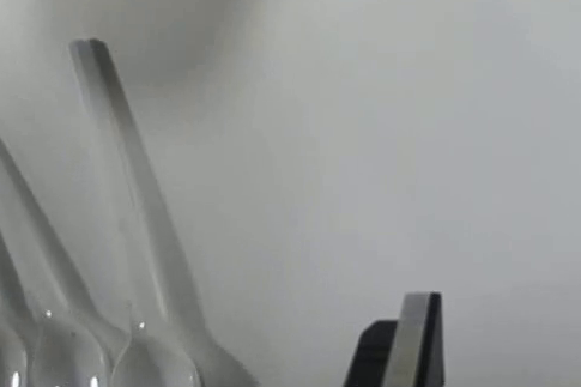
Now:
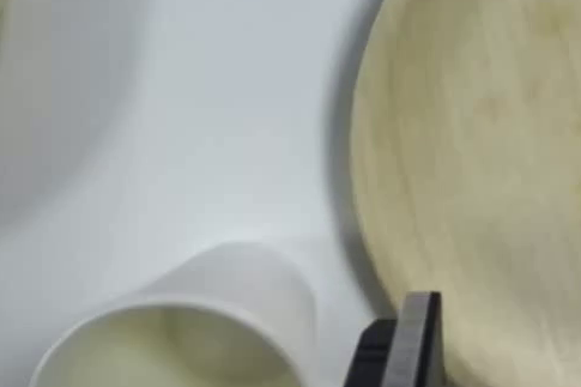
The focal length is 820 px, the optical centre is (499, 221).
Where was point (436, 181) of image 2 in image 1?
out of view
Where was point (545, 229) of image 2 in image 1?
out of view
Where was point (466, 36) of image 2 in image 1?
out of view
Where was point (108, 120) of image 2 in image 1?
out of view
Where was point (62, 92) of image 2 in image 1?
out of view
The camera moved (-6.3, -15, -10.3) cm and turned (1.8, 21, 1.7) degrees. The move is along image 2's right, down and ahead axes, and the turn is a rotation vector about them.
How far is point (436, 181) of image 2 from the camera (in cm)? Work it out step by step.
In image 1: out of view, so can't triangulate
Estimated depth: about 29.8 cm
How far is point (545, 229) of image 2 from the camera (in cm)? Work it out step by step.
In image 1: out of view, so can't triangulate
Estimated depth: about 31.1 cm
